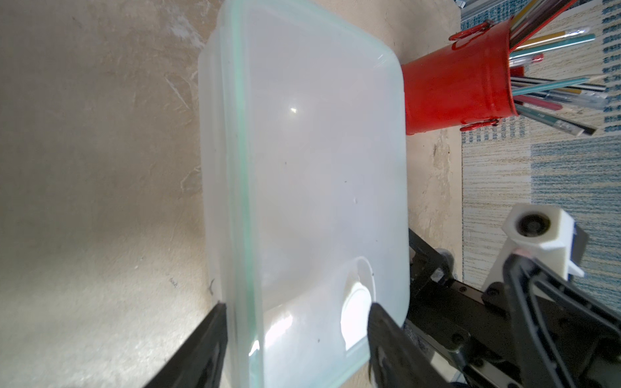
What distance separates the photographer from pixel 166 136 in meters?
0.130

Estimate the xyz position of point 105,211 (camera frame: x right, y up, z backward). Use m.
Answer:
(-0.109, -0.009, -0.113)

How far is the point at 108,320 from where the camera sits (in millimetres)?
115

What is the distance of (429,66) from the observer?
265mm

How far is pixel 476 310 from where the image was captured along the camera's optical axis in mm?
186

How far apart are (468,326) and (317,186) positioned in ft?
0.539

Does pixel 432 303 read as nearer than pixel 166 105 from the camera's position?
No

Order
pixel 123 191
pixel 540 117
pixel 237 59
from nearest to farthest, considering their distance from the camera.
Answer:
pixel 237 59 → pixel 123 191 → pixel 540 117

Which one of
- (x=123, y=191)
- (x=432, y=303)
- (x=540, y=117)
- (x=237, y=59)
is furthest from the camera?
(x=540, y=117)

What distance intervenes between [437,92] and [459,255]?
363 mm

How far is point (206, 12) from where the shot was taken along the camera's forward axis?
14.3 centimetres

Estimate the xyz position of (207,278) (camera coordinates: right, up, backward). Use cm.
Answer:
(-7.0, -5.3, -14.7)

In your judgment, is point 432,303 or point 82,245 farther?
point 432,303

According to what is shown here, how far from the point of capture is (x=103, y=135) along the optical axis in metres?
0.111

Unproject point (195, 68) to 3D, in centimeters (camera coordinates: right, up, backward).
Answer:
(-7.6, 7.7, -14.0)

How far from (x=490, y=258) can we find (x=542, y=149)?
0.226m

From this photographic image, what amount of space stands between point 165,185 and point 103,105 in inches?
1.92

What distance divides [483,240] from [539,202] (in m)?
0.119

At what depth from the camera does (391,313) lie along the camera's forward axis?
0.162m

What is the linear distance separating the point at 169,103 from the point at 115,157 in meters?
0.042

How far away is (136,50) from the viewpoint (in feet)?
0.391

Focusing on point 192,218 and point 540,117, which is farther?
point 540,117

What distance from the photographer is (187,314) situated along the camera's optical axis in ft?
0.459
